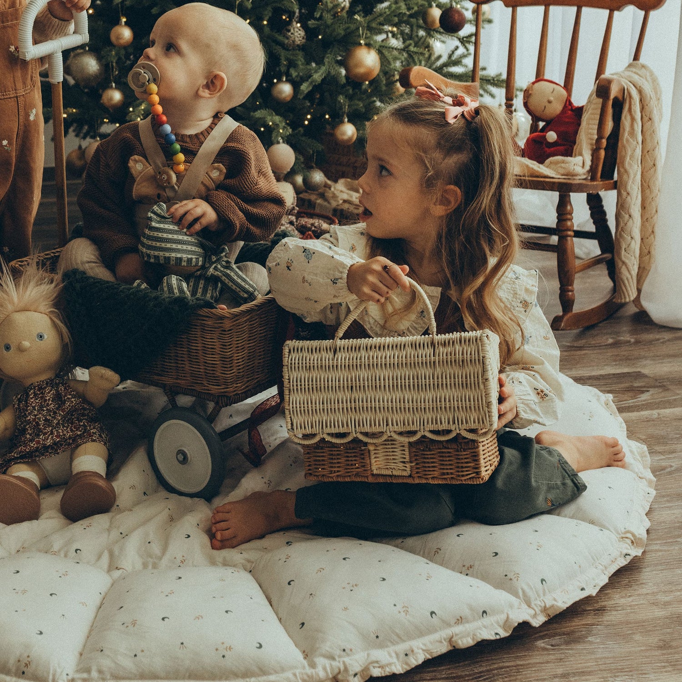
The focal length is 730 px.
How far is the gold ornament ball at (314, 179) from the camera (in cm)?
255.9
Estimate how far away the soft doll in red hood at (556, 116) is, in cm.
232.0
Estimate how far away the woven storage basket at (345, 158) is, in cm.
275.9
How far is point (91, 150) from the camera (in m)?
2.277
